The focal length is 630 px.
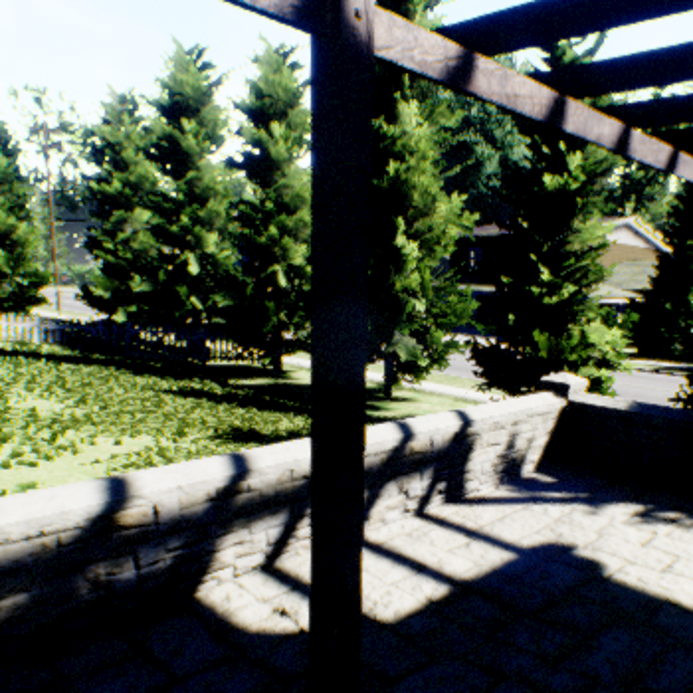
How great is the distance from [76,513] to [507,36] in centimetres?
319

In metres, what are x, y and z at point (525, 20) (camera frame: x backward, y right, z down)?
(-2.74, 0.76, -1.34)

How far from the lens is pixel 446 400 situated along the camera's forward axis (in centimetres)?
1880

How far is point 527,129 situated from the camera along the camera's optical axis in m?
14.0

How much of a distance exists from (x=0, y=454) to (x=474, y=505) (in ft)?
19.5

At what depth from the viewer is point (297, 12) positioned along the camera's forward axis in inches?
90.3

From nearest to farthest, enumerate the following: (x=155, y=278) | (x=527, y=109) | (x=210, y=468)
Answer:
1. (x=527, y=109)
2. (x=210, y=468)
3. (x=155, y=278)

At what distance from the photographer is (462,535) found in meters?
5.02

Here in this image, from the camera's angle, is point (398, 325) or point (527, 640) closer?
point (527, 640)

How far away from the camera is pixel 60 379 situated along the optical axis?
14.6m

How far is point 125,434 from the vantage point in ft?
32.2

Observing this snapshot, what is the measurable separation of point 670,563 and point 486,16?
392 centimetres

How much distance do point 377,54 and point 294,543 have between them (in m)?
3.32

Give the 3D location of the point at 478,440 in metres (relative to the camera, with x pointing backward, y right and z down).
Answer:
(-6.00, 1.30, 0.93)

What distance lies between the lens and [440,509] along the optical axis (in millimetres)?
5608

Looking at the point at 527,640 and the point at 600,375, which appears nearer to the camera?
the point at 527,640

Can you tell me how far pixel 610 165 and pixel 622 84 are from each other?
11.4 m

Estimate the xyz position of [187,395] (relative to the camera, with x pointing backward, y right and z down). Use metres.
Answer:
(-14.91, -3.51, 1.18)

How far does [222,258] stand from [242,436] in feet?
52.0

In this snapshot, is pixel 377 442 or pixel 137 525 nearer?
pixel 137 525

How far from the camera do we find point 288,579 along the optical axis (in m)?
4.30

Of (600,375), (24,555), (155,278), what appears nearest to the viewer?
(24,555)

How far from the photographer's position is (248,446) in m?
9.82
